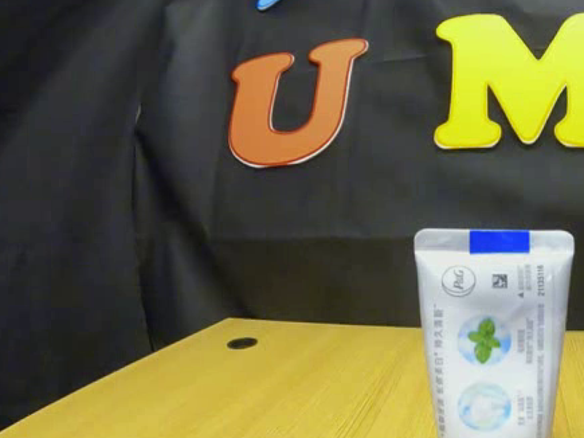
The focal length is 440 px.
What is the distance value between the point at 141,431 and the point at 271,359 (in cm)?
23.8

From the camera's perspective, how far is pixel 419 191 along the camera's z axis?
0.66 m

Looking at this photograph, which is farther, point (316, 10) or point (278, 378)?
point (316, 10)

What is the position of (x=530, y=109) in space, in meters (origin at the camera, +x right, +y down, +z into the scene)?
(0.341, -0.209, 0.574)

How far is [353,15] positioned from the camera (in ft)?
2.49

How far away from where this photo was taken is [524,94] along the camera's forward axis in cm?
58.0

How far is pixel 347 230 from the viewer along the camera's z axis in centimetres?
71.8

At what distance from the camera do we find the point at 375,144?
2.313 ft

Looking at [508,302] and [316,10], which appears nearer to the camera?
[508,302]

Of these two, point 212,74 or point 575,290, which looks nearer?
point 575,290

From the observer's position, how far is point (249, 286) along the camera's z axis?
0.82 meters

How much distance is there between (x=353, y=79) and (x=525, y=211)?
40.1cm

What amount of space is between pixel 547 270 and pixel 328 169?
0.67 metres

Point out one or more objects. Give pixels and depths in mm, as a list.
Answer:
- toothpaste [492,391]: 82 mm

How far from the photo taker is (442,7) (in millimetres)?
667

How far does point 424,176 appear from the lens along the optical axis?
658mm

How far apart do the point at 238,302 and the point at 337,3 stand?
0.69 m

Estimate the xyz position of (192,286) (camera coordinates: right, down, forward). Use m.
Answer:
(-0.215, 0.143, 0.884)
